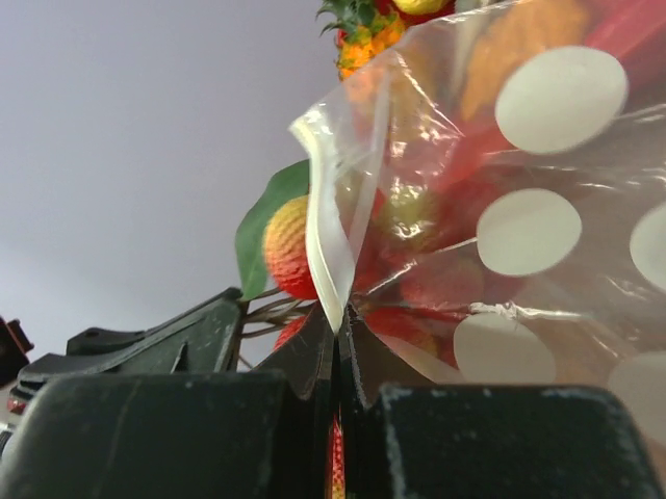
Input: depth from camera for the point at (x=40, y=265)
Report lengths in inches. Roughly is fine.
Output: 23 inches
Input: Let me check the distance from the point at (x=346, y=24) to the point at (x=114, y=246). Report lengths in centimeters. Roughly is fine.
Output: 45 centimeters
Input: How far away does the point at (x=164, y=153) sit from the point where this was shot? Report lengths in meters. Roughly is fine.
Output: 0.61 meters
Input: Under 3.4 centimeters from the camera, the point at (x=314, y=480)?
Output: no
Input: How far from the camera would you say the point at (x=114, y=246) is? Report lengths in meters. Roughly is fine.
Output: 0.61 meters
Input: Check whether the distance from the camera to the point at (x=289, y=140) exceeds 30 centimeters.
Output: yes
